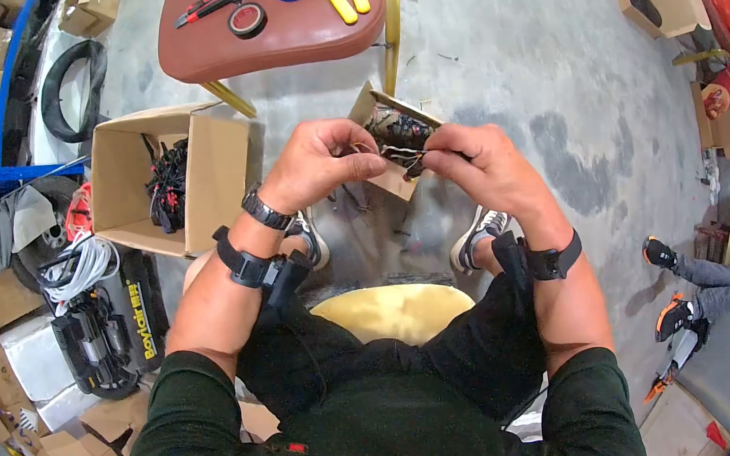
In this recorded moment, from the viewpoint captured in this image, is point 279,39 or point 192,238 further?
point 192,238

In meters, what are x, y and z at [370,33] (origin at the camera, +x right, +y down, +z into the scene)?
(0.009, -0.261, 0.326)

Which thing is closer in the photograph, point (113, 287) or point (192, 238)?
point (192, 238)

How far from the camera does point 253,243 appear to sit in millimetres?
279

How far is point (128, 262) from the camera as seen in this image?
0.68m

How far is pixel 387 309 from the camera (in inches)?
21.01

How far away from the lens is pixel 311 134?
25.9 cm

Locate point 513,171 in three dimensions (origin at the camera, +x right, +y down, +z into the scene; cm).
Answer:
(13.7, -5.0, 23.8)

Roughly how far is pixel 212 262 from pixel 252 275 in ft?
0.16

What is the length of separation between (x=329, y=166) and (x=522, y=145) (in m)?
0.70

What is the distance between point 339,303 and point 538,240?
1.283 feet

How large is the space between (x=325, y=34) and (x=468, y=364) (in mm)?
521

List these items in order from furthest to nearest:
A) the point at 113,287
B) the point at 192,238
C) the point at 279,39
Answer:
the point at 113,287
the point at 192,238
the point at 279,39

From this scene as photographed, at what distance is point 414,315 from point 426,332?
4.2 cm

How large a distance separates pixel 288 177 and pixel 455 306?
0.42m

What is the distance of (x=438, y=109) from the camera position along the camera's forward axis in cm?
74.4

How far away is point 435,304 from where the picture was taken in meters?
0.54

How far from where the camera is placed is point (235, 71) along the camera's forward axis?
0.34m

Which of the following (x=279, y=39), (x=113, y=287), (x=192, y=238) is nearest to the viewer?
(x=279, y=39)

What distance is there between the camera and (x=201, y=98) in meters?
0.78

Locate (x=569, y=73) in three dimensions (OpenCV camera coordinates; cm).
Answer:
(68.6, -49.5, 67.7)

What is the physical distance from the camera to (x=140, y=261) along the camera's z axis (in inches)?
29.47
